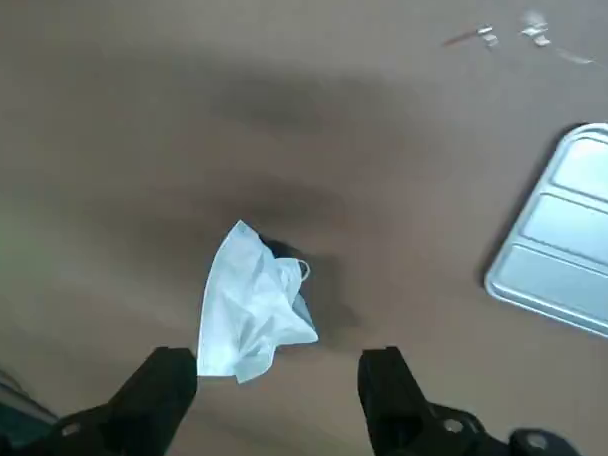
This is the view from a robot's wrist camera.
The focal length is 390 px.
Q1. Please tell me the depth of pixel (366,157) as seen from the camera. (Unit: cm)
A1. 31.7 centimeters.

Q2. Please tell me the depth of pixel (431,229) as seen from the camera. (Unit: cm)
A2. 32.5 centimeters.

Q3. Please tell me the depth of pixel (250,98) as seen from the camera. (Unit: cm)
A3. 32.6 centimeters.

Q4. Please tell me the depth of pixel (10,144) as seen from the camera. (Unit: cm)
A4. 42.6 centimeters.

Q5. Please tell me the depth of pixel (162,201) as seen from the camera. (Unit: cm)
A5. 39.5 centimeters.

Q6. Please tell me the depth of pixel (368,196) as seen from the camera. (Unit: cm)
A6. 32.9 centimeters.

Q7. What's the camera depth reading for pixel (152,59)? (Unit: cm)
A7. 33.7 centimeters.

